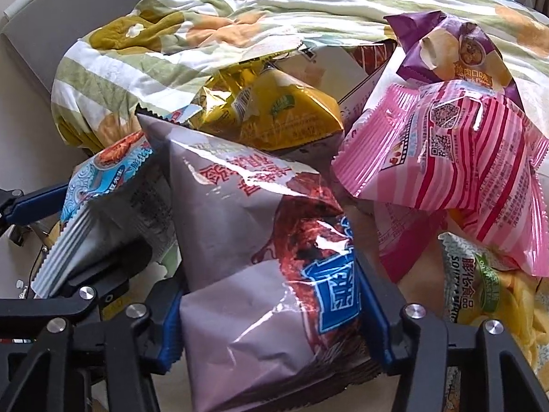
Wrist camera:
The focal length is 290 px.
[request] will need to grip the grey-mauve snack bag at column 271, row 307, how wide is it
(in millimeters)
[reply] Roughly 57 millimeters
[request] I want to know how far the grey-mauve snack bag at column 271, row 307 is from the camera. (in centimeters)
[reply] Roughly 7.3 centimeters
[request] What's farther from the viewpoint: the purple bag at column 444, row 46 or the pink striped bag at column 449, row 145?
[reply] The purple bag
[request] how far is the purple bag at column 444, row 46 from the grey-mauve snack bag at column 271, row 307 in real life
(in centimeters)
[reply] Roughly 20.4 centimeters
